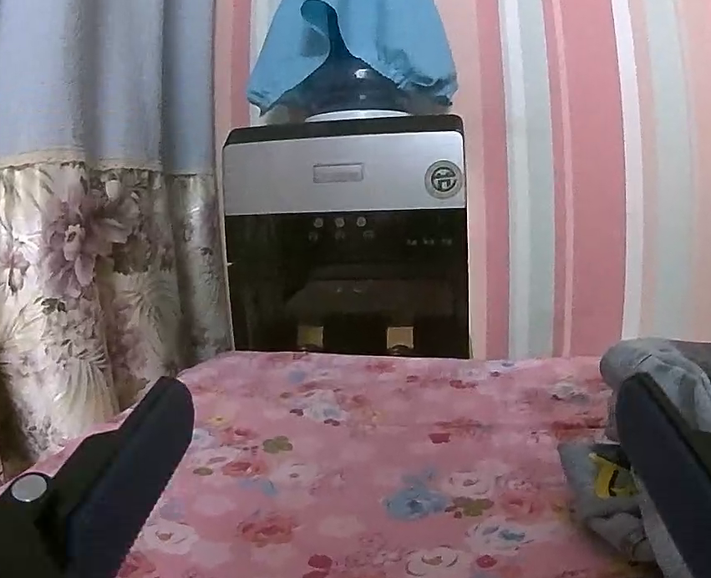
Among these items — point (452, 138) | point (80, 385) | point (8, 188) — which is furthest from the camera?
point (452, 138)

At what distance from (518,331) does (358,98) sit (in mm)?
562

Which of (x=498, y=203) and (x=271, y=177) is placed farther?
(x=498, y=203)

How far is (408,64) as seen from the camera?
0.718 metres

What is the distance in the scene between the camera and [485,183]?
976 mm

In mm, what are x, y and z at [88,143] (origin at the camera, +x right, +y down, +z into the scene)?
(-354, -180, 593)

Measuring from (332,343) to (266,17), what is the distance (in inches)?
28.06

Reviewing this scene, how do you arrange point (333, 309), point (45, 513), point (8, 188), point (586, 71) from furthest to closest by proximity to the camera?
point (586, 71), point (333, 309), point (8, 188), point (45, 513)

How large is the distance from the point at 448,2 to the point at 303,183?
538mm

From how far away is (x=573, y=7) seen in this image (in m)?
0.860

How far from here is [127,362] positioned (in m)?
0.681

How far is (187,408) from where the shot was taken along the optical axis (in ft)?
0.350

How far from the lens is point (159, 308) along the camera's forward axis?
747mm

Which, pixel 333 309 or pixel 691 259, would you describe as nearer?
pixel 333 309

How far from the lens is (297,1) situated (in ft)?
2.432

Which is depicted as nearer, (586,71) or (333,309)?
(333,309)

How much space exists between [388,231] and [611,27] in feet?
2.168

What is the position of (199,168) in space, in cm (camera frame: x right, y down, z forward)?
(-32.2, -24.0, 100.4)

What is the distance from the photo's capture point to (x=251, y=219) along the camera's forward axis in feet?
2.408

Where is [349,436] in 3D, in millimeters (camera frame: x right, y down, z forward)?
(-6, 124, 424)

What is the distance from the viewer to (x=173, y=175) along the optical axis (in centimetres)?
94.3

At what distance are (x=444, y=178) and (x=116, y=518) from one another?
2.119ft

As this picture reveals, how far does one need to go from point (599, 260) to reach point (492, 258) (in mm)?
221
